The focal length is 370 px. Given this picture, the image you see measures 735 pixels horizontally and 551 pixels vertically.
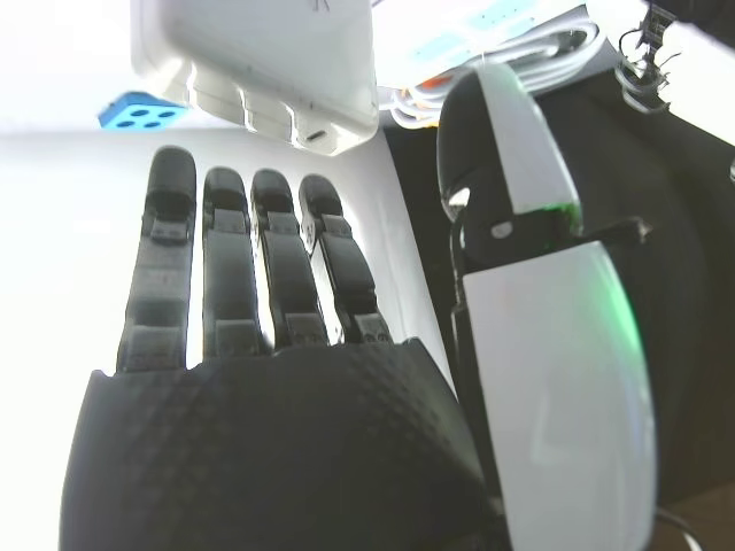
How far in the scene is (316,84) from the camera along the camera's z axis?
0.106 metres

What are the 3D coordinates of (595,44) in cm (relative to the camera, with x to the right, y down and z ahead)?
(18.5, -20.0, 28.8)

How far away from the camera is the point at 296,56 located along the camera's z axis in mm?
101

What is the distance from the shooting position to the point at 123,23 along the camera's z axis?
172 millimetres

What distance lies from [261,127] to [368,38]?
48mm

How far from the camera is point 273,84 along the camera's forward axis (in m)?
0.096

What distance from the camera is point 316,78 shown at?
10.6cm

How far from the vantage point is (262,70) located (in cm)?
9.3

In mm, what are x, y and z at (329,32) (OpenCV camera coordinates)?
(-13, -78, 109)

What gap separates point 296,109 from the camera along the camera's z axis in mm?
106

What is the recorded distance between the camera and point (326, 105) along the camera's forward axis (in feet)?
0.359

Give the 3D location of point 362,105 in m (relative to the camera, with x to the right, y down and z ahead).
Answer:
(-0.003, -0.060, 0.120)

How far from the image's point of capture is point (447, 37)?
21.2 cm
